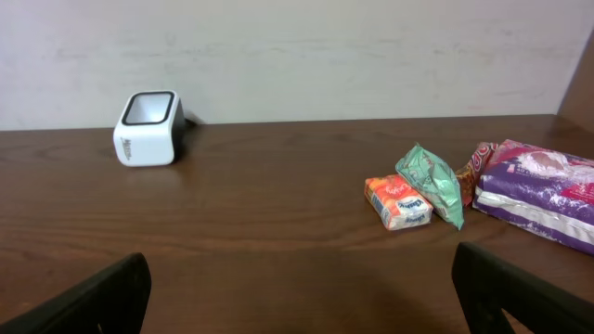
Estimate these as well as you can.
Measured from the camera, what are the coordinates of the purple-and-white pouch along x right, y down, z forward? Please use millimetres.
Answer: 259, 28, 316
